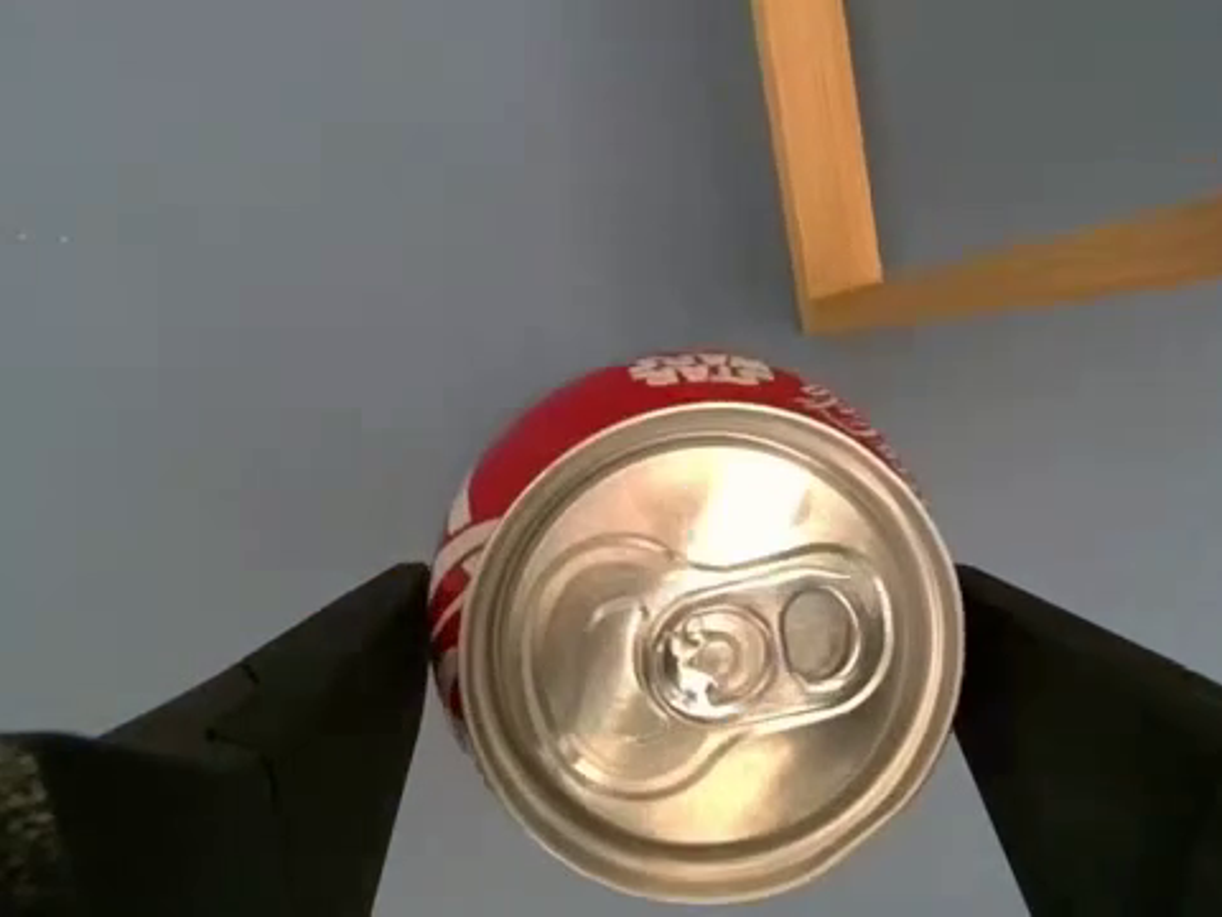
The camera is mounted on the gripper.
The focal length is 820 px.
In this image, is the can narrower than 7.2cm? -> yes
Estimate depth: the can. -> 8.5cm
